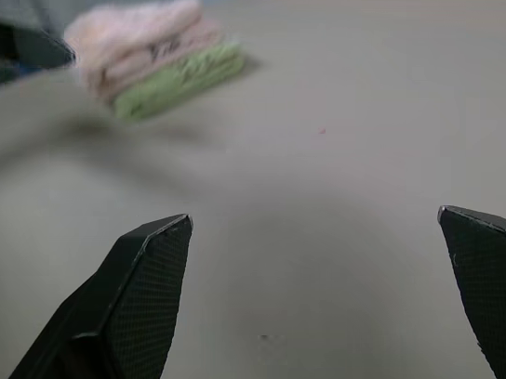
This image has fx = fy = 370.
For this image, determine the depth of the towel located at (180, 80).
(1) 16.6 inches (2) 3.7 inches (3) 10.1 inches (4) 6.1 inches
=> 1
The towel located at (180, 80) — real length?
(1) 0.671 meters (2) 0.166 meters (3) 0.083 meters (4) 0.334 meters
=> 2
